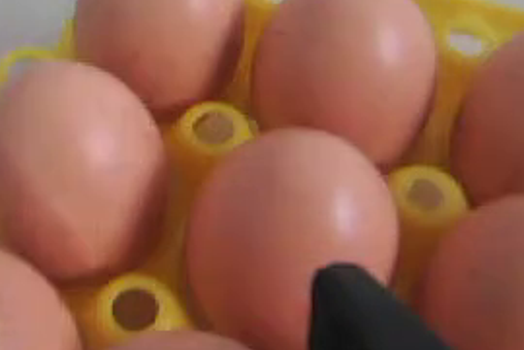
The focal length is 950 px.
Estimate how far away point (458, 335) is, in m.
0.174
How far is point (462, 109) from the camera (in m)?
0.216
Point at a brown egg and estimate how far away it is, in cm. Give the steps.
Pixel: (344, 65)
Opposite edges: (263, 32), (433, 86)
Size in pixels = sqrt((433 - 263)^2 + (86 - 32)^2) = 178 px
Real size ≈ 3.9 cm
Distance from the camera = focal length * real size / size in pixels = 950 * 3.9 / 178 = 20.8 cm
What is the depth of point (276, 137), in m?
0.186
